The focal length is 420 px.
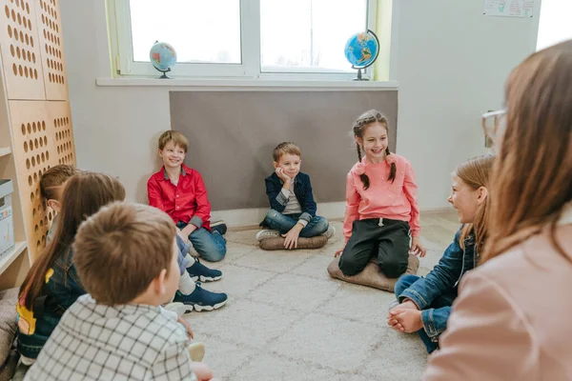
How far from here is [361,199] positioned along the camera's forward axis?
2016 millimetres

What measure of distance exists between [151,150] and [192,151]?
0.23 m

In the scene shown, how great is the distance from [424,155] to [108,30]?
2.06 m

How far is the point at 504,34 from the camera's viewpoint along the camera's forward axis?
2770 mm

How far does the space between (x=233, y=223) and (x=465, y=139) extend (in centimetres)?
164

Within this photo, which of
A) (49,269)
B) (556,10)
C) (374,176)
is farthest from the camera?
(556,10)

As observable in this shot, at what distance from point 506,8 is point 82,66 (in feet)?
8.52

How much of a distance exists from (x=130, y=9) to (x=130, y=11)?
16 mm

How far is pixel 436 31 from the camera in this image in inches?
105

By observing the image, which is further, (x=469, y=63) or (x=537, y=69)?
(x=469, y=63)

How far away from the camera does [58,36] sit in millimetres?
2129

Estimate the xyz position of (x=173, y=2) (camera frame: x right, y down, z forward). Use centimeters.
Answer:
(-66, -110, 249)

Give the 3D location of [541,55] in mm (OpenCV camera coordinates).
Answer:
(287, -151, 476)

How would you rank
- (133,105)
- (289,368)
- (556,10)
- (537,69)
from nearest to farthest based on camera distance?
(537,69) < (289,368) < (133,105) < (556,10)

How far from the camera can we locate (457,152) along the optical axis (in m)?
2.86

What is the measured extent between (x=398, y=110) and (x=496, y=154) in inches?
88.4

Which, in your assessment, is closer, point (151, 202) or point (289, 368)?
point (289, 368)

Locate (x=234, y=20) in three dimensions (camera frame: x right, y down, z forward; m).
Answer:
(-0.31, -1.03, 2.58)

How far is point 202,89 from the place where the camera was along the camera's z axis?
7.95 feet

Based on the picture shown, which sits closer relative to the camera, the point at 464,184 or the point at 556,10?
the point at 464,184

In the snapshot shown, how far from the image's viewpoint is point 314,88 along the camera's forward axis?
101 inches

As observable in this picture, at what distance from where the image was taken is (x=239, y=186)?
2602 millimetres

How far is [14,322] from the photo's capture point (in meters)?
1.25
